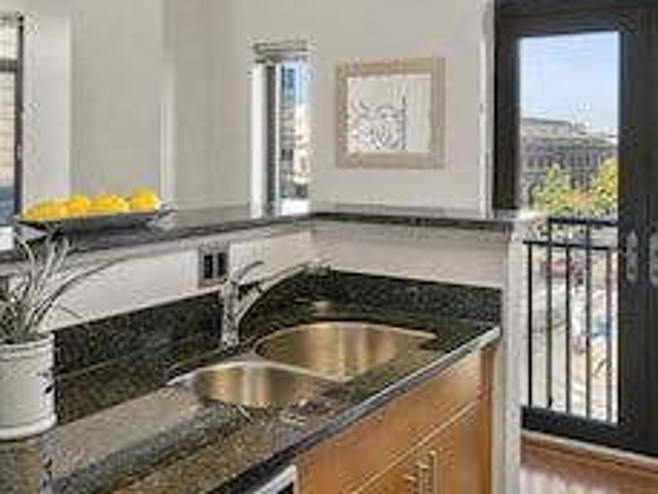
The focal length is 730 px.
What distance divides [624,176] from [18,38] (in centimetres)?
481

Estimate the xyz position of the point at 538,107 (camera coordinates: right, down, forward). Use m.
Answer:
(1.07, -0.71, 3.53)

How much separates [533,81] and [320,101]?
50.4 inches

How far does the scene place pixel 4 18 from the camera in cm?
581

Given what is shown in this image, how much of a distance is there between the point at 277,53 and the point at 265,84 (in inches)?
8.8

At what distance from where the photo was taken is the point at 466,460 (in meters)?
2.08

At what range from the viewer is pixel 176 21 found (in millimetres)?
4436

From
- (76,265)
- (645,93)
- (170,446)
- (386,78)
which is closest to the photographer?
(170,446)

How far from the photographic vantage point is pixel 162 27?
438cm

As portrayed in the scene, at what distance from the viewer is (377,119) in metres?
3.98

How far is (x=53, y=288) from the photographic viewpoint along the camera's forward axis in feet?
5.39

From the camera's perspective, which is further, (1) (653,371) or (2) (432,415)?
(1) (653,371)

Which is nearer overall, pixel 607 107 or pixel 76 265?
pixel 76 265

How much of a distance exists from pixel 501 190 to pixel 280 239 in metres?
1.68

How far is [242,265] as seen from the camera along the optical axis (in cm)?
223

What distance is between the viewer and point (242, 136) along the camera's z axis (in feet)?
15.2

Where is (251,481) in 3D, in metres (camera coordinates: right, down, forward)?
(-0.11, 0.36, 1.26)

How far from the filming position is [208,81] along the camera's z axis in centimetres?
470

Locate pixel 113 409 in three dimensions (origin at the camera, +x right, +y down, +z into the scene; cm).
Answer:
(-41, 30, 155)

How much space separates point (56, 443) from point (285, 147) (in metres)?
3.42

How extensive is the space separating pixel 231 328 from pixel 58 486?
2.99 ft

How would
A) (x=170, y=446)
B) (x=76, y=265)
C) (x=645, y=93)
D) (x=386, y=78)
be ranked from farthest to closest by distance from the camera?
(x=386, y=78), (x=645, y=93), (x=76, y=265), (x=170, y=446)

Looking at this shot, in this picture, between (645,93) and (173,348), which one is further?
(645,93)
